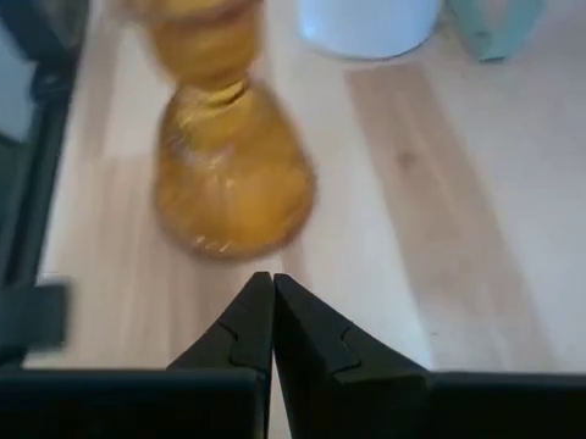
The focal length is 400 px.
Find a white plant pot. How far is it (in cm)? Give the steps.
Pixel: (371, 29)
Edges: (299, 29), (432, 29)
Size in pixels = 432 - 299 = 133 px
Actual size ≈ 6.5 cm
Distance from the camera = focal length × actual size / size in pixels = 400 × 6.5 / 133 = 19.5 cm
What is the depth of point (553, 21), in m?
0.196
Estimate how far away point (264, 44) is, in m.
0.212
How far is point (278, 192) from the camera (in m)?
0.147
